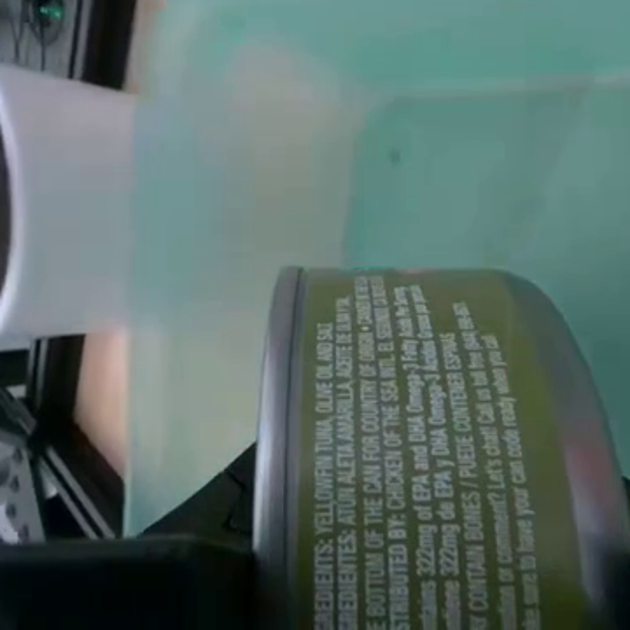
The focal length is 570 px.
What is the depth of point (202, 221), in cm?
22.4
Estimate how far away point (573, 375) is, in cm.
6.7
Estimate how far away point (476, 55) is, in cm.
15.0
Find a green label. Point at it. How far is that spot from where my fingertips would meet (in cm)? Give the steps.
Where the fingertips would meet: pixel (396, 420), depth: about 11.0 cm
Green label: pixel (438, 532), depth: about 5.3 cm
Ahead = object depth - fingertip depth = 5.3 - 11.0 = -5.7 cm
Right of the fingertips: about -0.1 cm
Down from the fingertips: about 0.1 cm
Distance = sqrt(ahead^2 + right^2 + down^2) = sqrt((-5.7)^2 + (-0.1)^2 + 0.1^2) = 5.7 cm
